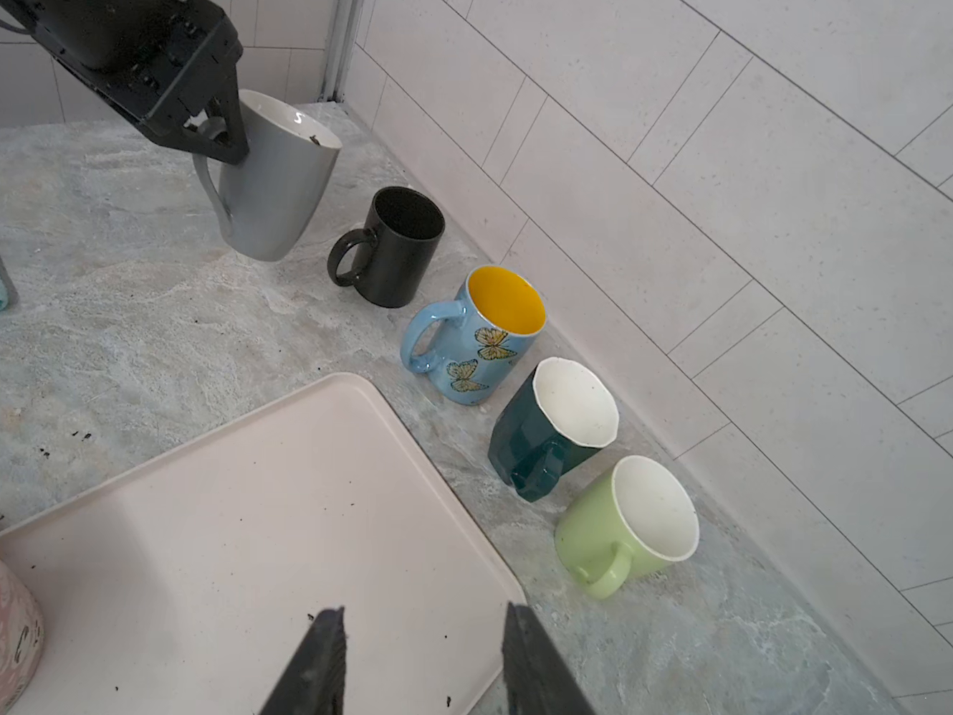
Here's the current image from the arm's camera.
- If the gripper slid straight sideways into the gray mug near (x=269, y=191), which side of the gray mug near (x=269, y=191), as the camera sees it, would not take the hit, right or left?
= left
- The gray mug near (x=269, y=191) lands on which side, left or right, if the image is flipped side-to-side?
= right
